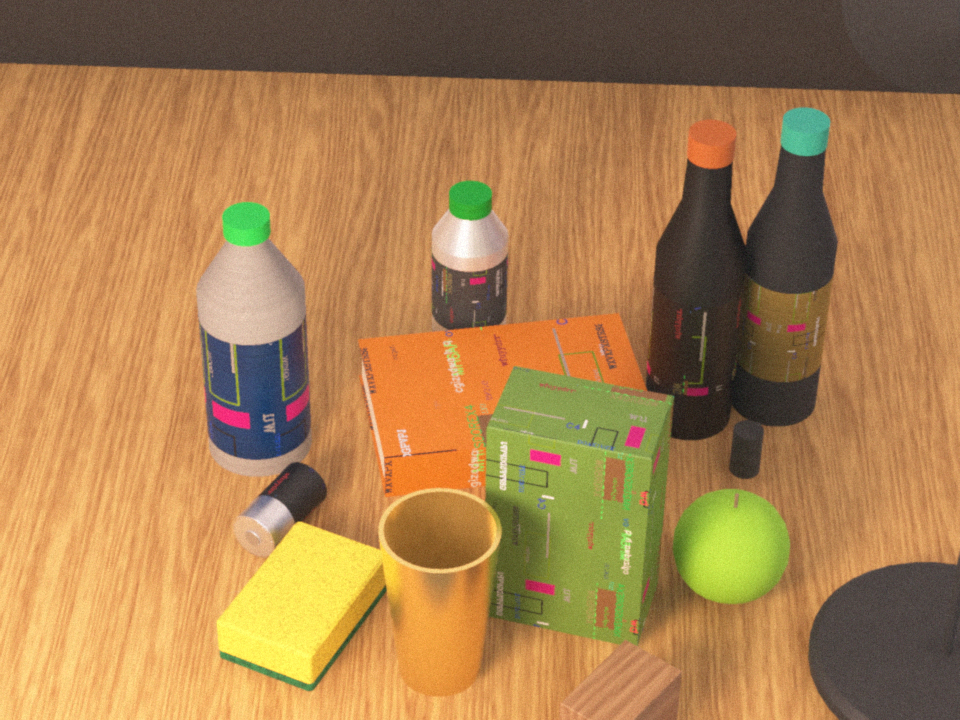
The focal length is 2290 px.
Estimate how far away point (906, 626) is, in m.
1.405
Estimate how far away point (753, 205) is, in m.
1.781
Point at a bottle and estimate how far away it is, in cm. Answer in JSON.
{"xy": [254, 349], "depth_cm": 146.1}
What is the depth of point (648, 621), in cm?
143.1
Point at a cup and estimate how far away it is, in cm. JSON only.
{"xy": [439, 598], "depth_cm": 131.5}
